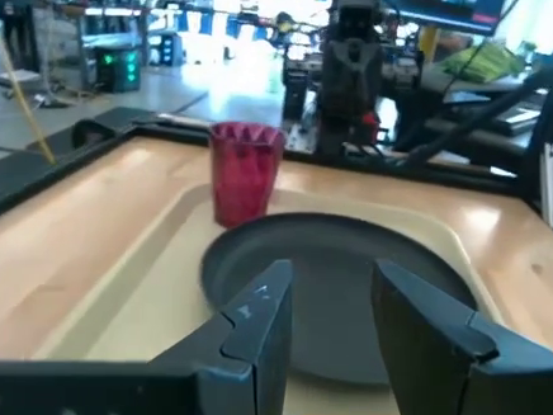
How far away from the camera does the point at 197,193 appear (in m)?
0.551

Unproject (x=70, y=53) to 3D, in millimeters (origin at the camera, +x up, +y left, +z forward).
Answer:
(1665, 2232, 4524)

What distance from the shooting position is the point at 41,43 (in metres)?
4.243

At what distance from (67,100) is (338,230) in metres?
4.315

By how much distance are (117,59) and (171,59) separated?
81.1cm

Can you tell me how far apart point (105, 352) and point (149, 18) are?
523.3 centimetres

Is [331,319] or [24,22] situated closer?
[331,319]

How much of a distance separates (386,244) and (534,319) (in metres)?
0.167

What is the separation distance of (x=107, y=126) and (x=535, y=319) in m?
0.682

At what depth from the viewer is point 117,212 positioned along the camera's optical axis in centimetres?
50.7

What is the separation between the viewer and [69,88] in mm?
4440

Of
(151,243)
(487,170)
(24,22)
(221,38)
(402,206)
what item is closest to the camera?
(151,243)

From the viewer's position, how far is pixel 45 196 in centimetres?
52.1

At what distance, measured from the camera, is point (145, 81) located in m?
5.007

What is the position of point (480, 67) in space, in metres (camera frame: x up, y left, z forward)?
(0.310, -0.454, 0.896)

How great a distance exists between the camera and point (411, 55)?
0.536m

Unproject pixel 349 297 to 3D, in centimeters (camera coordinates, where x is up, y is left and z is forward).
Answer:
(-8.6, -7.0, 39.0)

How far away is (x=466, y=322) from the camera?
0.068 metres

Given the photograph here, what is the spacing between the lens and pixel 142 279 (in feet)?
1.285

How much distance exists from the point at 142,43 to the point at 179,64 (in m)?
0.544

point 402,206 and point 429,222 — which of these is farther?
point 402,206

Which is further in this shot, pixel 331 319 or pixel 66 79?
pixel 66 79

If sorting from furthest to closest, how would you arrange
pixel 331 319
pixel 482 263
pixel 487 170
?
pixel 487 170 → pixel 482 263 → pixel 331 319
